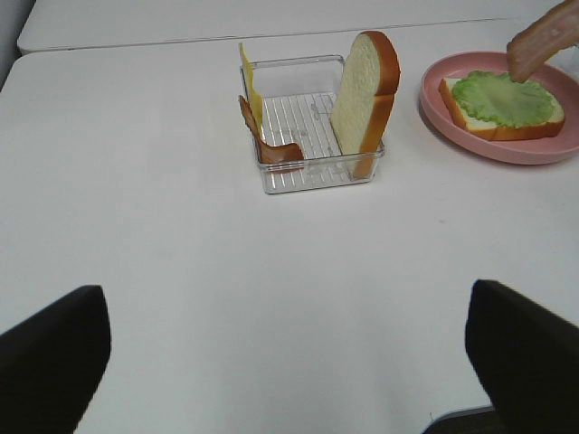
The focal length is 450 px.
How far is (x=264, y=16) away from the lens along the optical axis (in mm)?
739

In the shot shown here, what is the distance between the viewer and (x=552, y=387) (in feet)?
0.29

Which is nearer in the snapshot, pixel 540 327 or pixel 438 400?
pixel 540 327

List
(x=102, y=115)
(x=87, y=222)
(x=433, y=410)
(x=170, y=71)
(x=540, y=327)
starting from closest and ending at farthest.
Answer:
(x=540, y=327), (x=433, y=410), (x=87, y=222), (x=102, y=115), (x=170, y=71)

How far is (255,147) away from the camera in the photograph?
47.1 cm

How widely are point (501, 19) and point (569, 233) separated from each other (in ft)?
1.47

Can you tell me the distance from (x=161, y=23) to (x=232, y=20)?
114 millimetres

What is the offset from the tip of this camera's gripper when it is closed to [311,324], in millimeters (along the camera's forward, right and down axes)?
(261, 20, 77)

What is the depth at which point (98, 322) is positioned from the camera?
113 millimetres

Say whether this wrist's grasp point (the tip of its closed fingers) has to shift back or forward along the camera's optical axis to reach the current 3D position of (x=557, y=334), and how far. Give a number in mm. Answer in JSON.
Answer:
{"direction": "back", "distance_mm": 32}

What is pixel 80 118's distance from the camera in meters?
0.56

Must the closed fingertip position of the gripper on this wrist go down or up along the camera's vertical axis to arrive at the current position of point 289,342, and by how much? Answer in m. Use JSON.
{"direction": "down", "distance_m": 0.089}

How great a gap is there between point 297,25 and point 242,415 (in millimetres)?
589

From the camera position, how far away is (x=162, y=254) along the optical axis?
1.401 ft

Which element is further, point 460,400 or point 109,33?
point 109,33

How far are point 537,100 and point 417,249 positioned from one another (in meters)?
0.27

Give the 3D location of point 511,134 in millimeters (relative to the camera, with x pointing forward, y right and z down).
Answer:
(526, 261, -74)

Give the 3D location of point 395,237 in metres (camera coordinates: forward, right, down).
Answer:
(0.444, 0.107, 0.040)

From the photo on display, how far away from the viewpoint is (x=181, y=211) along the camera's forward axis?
0.46m

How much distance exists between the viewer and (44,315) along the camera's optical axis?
98 millimetres

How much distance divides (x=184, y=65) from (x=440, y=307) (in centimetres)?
47.1

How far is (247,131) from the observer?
0.55 metres

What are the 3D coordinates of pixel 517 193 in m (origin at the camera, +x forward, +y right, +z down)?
(0.488, 0.249, -0.005)

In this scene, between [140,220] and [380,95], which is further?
[140,220]

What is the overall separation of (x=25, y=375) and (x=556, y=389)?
0.10 metres

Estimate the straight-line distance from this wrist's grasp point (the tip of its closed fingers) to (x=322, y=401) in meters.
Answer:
0.25

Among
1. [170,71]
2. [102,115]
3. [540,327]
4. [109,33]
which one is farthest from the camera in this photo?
[109,33]
